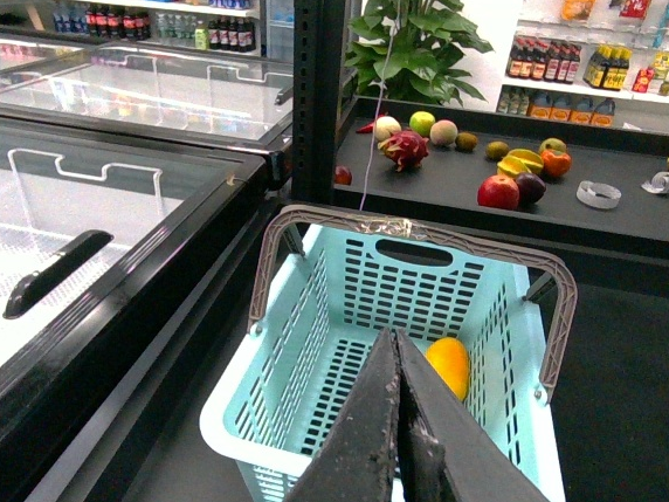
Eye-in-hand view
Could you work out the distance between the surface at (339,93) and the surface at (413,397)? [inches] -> ~34.2 inches
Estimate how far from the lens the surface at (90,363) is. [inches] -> ~18.8 inches
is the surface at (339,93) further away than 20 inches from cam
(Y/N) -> Y
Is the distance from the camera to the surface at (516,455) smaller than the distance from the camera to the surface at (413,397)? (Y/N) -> N
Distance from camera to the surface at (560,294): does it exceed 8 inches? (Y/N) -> Y
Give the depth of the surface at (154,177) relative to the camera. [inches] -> ~35.8 inches
